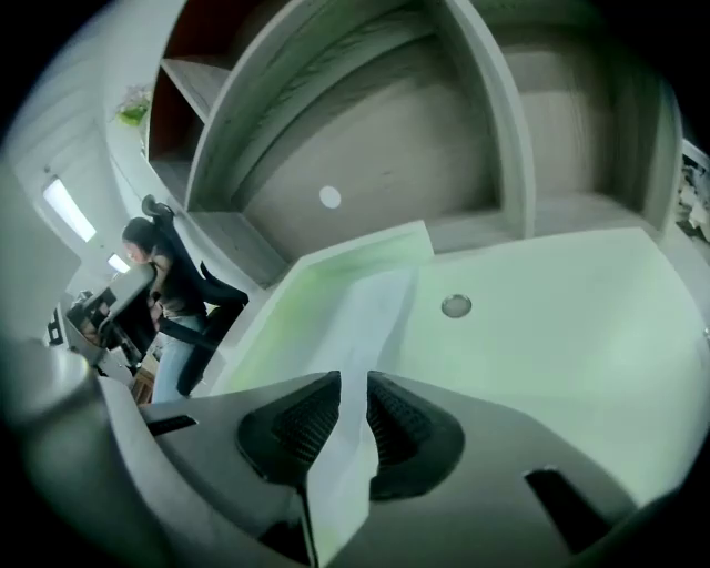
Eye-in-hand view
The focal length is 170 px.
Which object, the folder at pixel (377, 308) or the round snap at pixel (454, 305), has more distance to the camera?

the folder

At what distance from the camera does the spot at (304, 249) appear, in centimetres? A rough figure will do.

~49 cm

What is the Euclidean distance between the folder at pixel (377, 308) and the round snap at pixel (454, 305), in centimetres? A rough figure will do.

~9 cm

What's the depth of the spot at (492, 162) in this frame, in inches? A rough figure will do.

~7 in

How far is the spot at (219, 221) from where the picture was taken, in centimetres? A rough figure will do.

~39 cm

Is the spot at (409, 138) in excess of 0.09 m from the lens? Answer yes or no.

yes

